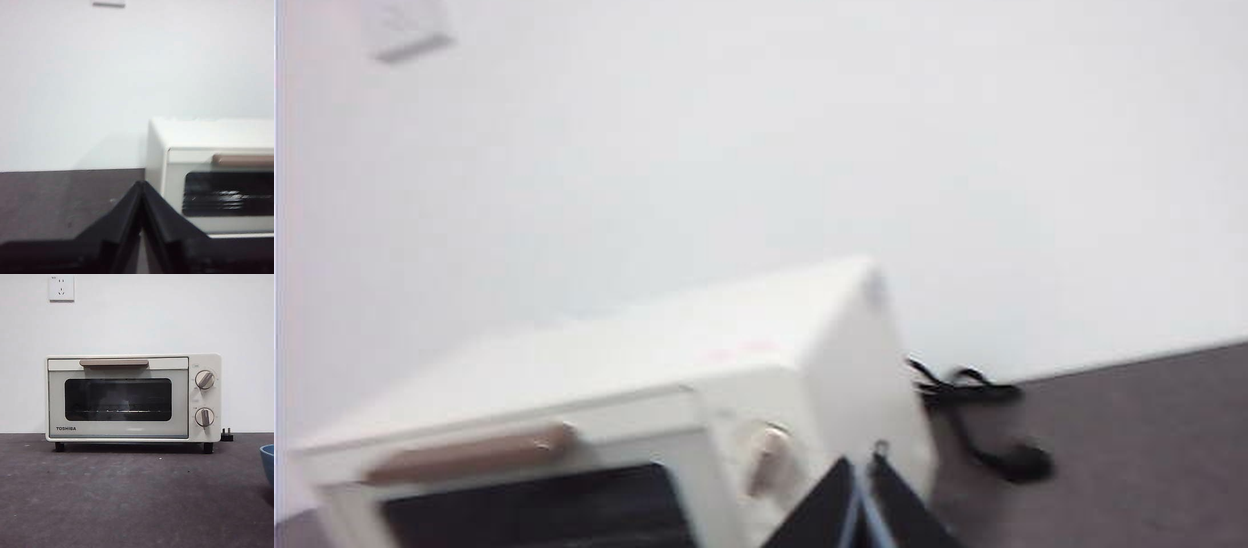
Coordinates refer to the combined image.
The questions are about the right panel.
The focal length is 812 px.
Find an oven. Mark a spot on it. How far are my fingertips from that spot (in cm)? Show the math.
Where the fingertips would meet: at (866, 475), depth ≈ 13.4 cm
Oven: at (598, 466), depth ≈ 47.9 cm
Ahead = object depth - fingertip depth = 47.9 - 13.4 = 34.5 cm
Right of the fingertips ≈ -15.7 cm
Down from the fingertips ≈ 6.1 cm
Total distance = √(ahead² + right² + down²) = √(34.5² + (-15.7)² + 6.1²) = 38.4 cm
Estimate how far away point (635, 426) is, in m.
0.46
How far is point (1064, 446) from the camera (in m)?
0.69
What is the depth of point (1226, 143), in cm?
74.0
